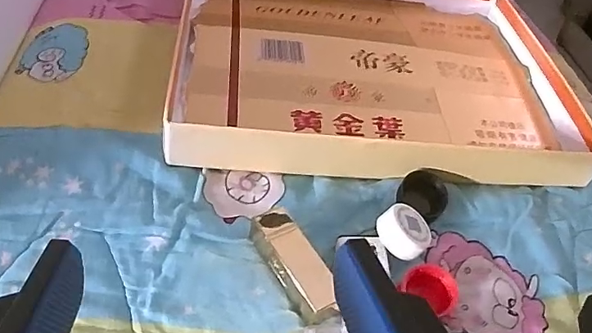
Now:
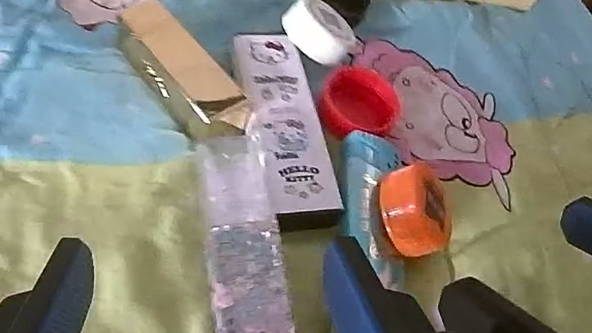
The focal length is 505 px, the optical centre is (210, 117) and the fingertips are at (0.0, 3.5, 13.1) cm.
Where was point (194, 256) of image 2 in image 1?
out of view
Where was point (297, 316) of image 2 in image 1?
out of view
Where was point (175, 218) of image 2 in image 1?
out of view
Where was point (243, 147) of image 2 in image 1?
[338, 331]
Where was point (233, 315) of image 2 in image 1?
out of view
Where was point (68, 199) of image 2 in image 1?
out of view
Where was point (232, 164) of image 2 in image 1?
out of view
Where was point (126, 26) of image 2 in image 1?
[257, 225]
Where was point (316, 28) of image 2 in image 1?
[401, 234]
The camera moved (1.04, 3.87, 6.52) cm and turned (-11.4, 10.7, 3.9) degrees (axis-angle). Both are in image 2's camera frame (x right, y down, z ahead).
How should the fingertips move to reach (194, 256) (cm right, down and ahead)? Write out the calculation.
In image 1: out of view, so can't triangulate
Depth: about 14.5 cm
Right of the camera = (x - centre x) * depth / focal length = (194 - 210) * 14.5 / 505 = -0.5 cm
Down from the camera = (y - centre y) * depth / focal length = (256 - 117) * 14.5 / 505 = 4.0 cm
From the fingertips = (right, down, depth) - fingertips = (-0.5, 4.0, 14.5) - (0.0, 3.5, 13.1) = (-0.5, 0.5, 1.4) cm
Would the fingertips close on that exact spot? maybe
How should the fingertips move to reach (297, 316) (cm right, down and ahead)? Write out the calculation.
In image 1: out of view, so can't triangulate
Depth: about 13.8 cm
Right of the camera: about 2.5 cm
Down from the camera: about 5.8 cm
From the fingertips = (right, down, depth) - fingertips = (2.5, 5.8, 13.8) - (0.0, 3.5, 13.1) = (2.5, 2.3, 0.7) cm
Would the fingertips close on that exact spot? no
